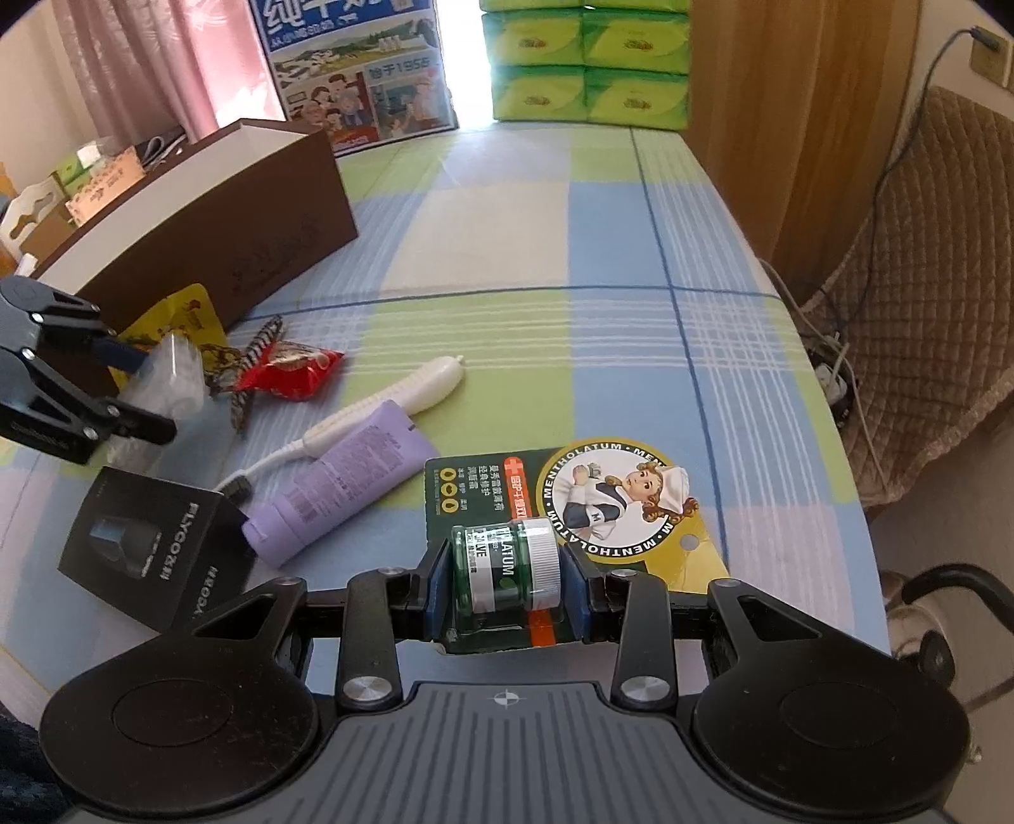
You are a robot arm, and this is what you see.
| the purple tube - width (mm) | 33 |
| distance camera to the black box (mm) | 187 |
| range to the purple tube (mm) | 245 |
